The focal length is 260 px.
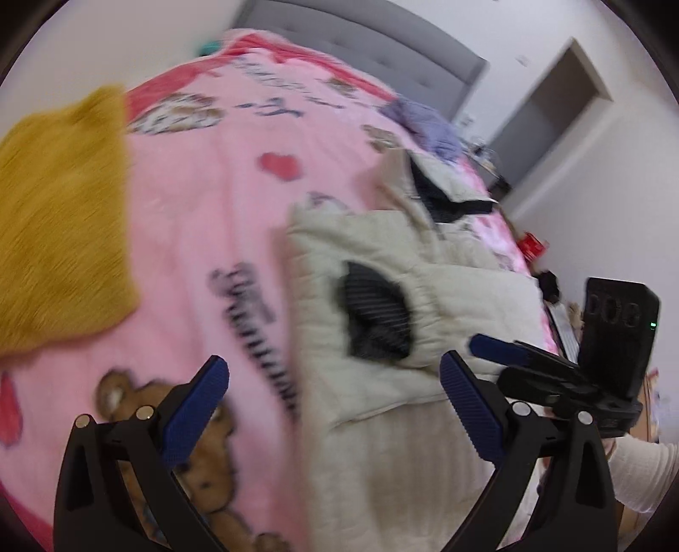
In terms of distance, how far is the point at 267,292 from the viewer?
0.842 ft

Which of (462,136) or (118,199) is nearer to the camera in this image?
(118,199)

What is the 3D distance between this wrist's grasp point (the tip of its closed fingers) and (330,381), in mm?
84

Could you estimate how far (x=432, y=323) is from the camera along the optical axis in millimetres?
252

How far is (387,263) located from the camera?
0.996 feet

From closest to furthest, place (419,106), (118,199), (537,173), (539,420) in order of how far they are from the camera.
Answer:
(539,420)
(118,199)
(419,106)
(537,173)

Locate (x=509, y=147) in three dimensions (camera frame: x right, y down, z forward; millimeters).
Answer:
(2522, -2042, 2798)

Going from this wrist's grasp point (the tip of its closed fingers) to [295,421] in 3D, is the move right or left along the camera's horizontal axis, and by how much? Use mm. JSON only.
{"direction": "left", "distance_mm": 35}

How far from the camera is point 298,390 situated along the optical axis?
0.718 ft

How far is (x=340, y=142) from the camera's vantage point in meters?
0.53

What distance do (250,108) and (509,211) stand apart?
9.074 feet

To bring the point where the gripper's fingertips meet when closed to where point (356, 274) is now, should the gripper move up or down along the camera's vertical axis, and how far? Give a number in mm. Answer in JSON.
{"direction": "up", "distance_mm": 47}

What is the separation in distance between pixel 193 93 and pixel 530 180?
293.1 centimetres

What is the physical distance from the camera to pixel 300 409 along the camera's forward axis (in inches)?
8.11

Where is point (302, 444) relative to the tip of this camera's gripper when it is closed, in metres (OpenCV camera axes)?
(-0.028, 0.096, 0.058)

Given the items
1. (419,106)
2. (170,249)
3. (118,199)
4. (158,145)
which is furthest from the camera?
(419,106)

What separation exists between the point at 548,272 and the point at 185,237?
2.33 metres

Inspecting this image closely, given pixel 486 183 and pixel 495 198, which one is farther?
pixel 495 198

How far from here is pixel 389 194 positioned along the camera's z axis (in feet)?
1.40

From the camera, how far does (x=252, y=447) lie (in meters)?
0.18

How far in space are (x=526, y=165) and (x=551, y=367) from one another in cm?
424.9

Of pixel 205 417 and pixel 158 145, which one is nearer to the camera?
pixel 205 417

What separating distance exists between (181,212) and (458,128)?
2053 mm

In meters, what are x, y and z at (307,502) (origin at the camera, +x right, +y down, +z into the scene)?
(-0.024, 0.175, 0.159)

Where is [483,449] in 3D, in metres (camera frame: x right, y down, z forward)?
(0.048, 0.053, 0.063)

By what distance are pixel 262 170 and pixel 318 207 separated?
0.336 ft

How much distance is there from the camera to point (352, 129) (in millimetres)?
610
